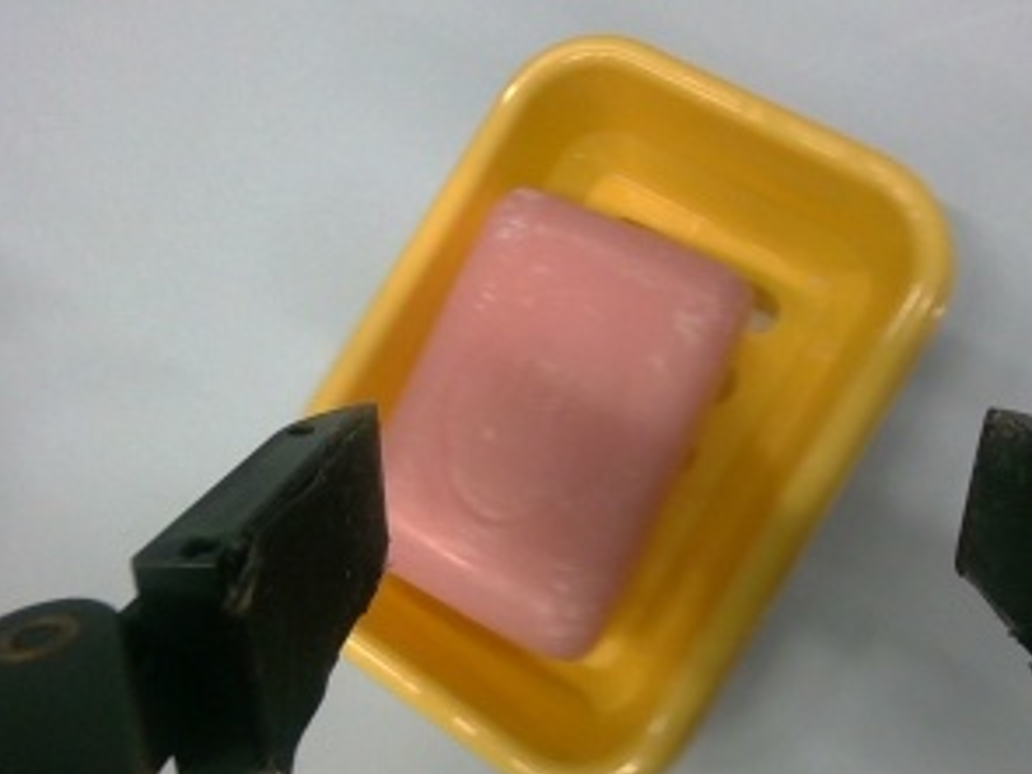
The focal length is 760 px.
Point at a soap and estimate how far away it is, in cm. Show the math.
Pixel: (557, 418)
Edge pixels: (451, 609), (638, 225)
Size in pixels = √((638 - 451)² + (609 - 225)²) = 427 px
True size ≈ 7.7 cm
Depth = focal length × true size / size in pixels = 760 × 7.7 / 427 = 13.7 cm
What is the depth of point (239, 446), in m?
0.188
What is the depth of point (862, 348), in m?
0.137
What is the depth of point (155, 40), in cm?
20.9
